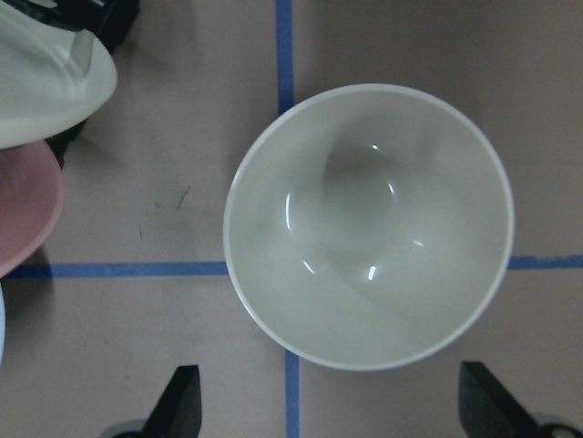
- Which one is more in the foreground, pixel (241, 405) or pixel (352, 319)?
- pixel (352, 319)
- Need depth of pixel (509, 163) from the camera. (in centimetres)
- approximately 28.0 centimetres
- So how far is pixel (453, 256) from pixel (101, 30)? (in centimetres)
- approximately 23.5 centimetres
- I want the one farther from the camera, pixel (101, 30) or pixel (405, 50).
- pixel (405, 50)
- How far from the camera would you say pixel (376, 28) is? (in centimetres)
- approximately 25.5 centimetres
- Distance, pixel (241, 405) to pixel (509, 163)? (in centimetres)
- approximately 25.4 centimetres
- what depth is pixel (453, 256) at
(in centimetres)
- approximately 25.7 centimetres
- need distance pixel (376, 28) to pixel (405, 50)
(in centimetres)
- approximately 2.2 centimetres
